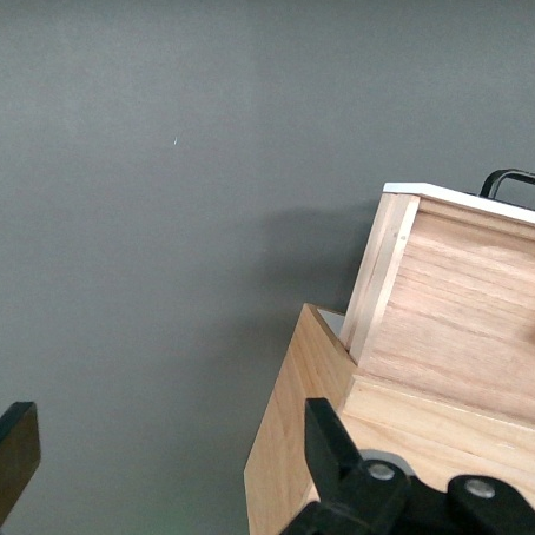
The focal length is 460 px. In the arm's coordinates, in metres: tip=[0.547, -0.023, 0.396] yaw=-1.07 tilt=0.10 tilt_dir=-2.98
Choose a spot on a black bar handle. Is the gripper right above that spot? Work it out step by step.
Black bar handle: at (496, 178)
Going straight down, the gripper lands at: (205, 248)
Error right in the picture: about 0.262 m
Error up in the picture: about 0.082 m
Picture right, in the arm's axes = (cos(yaw), sin(yaw)) = (cos(-1.07), sin(-1.07)) = (0.480, -0.877)
Picture up, in the arm's axes = (-sin(yaw), cos(yaw)) = (0.877, 0.480)
Move = error right * picture right + error up * picture up = 0.262 * (0.480, -0.877) + 0.082 * (0.877, 0.480) = (0.198, -0.190) m
Goal = tip + move = (0.547, -0.023) + (0.198, -0.190) = (0.745, -0.213) m
Distance to move = sqrt(0.198^2 + (-0.190)^2) = 0.274 m
Lined up (within 0.02 m)? 0.274 >= 0.02, so no
